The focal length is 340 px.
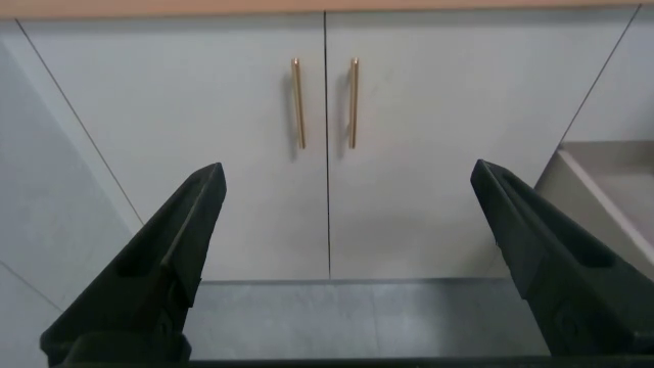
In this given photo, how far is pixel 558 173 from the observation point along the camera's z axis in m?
0.59

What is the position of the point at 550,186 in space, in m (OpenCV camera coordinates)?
(0.420, 0.004, 0.614)

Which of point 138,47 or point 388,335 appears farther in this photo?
point 388,335

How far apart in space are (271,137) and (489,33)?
1.132 feet

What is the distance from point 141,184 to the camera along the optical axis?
0.62 m

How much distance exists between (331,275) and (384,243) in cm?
18.4

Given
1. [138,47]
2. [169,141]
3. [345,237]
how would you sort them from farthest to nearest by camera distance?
[345,237] > [169,141] > [138,47]

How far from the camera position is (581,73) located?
47.0 centimetres

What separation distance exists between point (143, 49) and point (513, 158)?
23.90 inches

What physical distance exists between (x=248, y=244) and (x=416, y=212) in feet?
1.24

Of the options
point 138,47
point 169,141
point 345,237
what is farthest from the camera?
point 345,237

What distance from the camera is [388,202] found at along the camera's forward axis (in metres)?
0.66

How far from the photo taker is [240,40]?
0.44m

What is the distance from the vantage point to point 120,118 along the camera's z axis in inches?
20.61

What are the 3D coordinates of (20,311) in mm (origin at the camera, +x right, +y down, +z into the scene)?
(-442, 185, 480)

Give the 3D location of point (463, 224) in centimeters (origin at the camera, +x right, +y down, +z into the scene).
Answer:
(29.7, 8.5, 71.0)

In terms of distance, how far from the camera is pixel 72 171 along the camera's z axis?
563 mm

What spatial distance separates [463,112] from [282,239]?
45.1cm

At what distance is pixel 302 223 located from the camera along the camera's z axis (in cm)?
70.4

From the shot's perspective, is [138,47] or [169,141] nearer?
[138,47]

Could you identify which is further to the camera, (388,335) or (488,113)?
(388,335)

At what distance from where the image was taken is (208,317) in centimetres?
89.9

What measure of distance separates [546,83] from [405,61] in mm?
215
